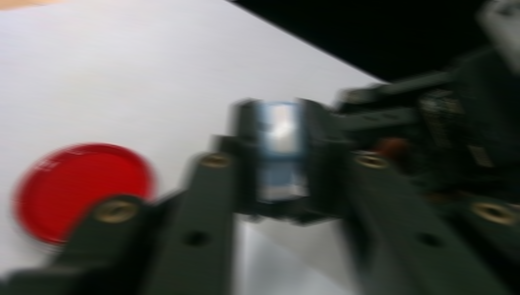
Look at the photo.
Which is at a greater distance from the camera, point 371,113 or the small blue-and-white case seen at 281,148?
point 371,113
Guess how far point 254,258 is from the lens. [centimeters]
roughly 18.3 cm
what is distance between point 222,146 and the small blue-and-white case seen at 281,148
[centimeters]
roughly 2.2 cm
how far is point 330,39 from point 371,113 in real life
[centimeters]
roughly 55.8 cm
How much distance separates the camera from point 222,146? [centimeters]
roughly 9.3 cm
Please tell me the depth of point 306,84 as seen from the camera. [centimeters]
roughly 36.0 cm
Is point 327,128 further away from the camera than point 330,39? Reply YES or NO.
NO
